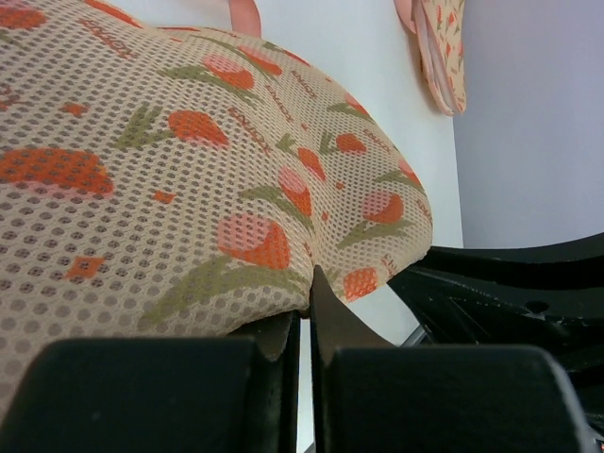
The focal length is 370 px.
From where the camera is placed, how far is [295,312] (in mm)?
98

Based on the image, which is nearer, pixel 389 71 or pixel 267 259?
pixel 267 259

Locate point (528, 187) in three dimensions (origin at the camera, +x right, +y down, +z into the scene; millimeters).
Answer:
(399, -74, 661)

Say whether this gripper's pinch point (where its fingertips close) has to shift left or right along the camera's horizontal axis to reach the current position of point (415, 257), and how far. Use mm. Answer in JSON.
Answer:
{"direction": "right", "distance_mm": 59}

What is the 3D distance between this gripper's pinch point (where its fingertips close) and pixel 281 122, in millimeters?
75

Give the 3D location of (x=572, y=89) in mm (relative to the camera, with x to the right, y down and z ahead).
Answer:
(434, -228, 599)

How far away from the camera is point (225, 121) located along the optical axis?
0.13 meters

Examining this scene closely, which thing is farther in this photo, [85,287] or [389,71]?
[389,71]

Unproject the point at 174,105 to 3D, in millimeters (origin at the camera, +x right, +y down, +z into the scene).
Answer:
(-45, -41, 124)

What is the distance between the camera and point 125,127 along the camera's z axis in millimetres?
110

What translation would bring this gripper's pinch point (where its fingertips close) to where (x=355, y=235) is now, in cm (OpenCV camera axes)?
(2.6, -1.5, 3.6)

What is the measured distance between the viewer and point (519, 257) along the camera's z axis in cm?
20.2

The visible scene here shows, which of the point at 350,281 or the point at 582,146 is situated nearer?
the point at 350,281

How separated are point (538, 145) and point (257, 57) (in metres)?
0.61

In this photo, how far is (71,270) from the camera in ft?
0.27

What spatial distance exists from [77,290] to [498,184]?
74.0 centimetres

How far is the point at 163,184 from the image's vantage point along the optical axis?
10.6 cm

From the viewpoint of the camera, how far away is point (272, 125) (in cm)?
16.2

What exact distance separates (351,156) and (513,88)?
583 millimetres

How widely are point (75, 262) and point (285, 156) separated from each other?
93 mm

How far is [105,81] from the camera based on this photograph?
0.379 feet

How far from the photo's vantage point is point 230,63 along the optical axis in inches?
6.58

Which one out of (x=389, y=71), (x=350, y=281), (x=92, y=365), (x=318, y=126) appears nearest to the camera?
(x=92, y=365)

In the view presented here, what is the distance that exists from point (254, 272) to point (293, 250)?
0.02 m

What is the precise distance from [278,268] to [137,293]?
3.9cm

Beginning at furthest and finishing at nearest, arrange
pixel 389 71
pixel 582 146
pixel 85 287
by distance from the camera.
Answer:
1. pixel 582 146
2. pixel 389 71
3. pixel 85 287

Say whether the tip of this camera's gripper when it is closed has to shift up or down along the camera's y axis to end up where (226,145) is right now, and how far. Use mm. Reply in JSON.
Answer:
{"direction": "up", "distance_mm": 47}
